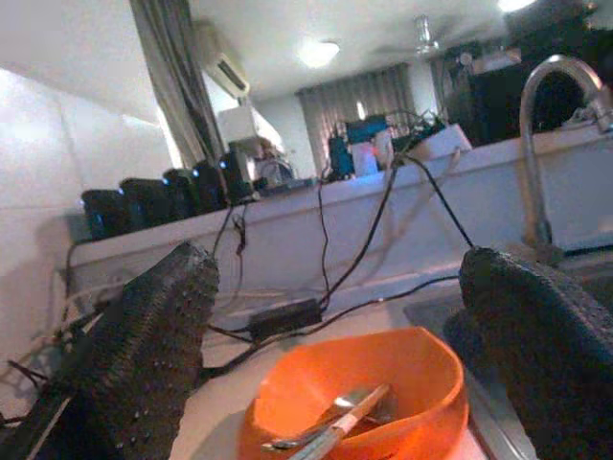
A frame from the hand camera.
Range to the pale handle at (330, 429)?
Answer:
Roughly 0.265 m from the viewpoint.
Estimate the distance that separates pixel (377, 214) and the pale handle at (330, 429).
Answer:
Somewhere around 0.424 m.
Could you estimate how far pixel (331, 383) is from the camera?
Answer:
Maybe 0.419 m.
